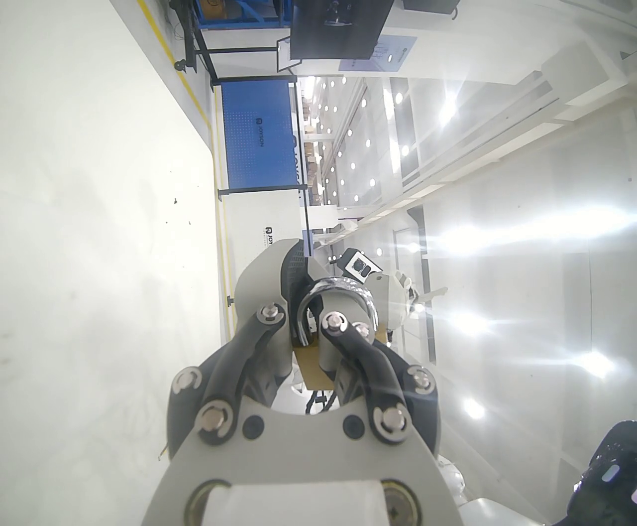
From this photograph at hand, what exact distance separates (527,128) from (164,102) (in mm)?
6070

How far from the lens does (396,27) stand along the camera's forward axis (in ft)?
8.393

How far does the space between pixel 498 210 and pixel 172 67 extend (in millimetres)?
5544

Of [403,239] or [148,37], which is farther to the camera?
[403,239]

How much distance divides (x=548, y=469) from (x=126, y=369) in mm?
6852

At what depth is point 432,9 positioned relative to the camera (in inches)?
98.36

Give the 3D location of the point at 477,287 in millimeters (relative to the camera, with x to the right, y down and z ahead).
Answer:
(3449, 505, 4752)

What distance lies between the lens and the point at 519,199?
424.1cm

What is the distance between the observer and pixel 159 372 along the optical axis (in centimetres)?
34.8

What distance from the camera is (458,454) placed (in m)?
5.281

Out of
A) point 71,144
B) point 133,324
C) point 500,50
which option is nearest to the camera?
point 71,144

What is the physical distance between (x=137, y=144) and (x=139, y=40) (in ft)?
6.115

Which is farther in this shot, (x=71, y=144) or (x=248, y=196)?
(x=248, y=196)

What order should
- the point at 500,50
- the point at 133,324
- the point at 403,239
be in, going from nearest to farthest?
the point at 133,324 → the point at 500,50 → the point at 403,239

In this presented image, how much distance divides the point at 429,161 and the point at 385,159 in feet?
3.568

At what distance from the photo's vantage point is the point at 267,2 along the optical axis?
2120 millimetres

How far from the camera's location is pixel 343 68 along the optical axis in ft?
10.212

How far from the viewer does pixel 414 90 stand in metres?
4.930

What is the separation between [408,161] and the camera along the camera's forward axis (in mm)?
5597

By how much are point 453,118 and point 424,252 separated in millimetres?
2879

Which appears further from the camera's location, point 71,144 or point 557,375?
point 557,375

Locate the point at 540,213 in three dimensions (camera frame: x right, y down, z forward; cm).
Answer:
(408.1, -86.2, 396.5)

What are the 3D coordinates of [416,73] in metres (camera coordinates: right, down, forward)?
(1.562, -2.736, 3.300)
